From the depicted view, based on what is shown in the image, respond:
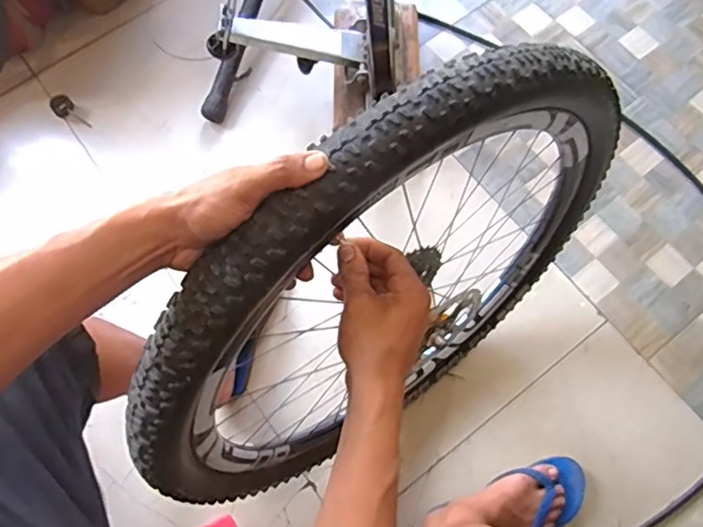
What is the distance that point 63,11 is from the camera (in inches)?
55.16

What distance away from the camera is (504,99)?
45.4 cm

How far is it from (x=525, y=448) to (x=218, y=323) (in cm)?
72.2

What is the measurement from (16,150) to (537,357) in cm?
117.4

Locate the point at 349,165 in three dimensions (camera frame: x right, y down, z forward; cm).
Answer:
(-0.1, -7.0, 40.9)

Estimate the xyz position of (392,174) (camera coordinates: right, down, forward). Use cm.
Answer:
(3.1, -6.7, 43.0)

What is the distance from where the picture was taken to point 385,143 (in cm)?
41.0

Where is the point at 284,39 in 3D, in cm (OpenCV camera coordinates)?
(-12.6, -42.7, 109.6)

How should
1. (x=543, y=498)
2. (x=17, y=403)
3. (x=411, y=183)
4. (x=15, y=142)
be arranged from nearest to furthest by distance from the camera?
(x=17, y=403), (x=543, y=498), (x=411, y=183), (x=15, y=142)

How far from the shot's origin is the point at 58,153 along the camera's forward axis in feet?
4.169

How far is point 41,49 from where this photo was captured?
1.331 metres

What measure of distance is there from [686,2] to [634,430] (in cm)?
94.8

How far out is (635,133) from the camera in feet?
3.747

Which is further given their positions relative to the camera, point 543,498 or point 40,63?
point 40,63

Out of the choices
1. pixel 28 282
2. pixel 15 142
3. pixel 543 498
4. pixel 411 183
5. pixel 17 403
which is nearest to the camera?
pixel 28 282

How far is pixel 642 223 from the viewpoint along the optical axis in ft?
3.551

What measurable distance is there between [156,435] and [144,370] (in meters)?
0.069

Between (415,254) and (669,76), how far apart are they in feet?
2.859

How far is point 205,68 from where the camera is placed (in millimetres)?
1290

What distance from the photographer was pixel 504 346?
1039 millimetres

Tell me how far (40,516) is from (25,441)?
78mm

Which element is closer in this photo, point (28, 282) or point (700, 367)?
point (28, 282)

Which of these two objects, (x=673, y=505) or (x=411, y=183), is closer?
(x=673, y=505)
